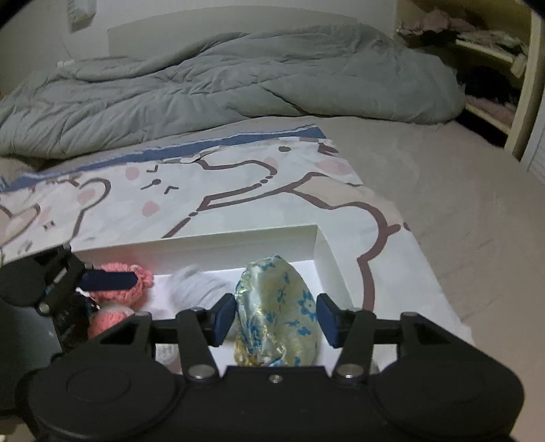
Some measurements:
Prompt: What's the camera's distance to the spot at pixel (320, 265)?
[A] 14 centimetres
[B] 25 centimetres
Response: [B] 25 centimetres

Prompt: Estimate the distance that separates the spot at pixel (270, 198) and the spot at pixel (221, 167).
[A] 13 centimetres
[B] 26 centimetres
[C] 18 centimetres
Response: [A] 13 centimetres

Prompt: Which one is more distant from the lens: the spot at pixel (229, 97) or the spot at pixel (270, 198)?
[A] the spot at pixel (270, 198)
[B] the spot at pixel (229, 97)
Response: [B] the spot at pixel (229, 97)

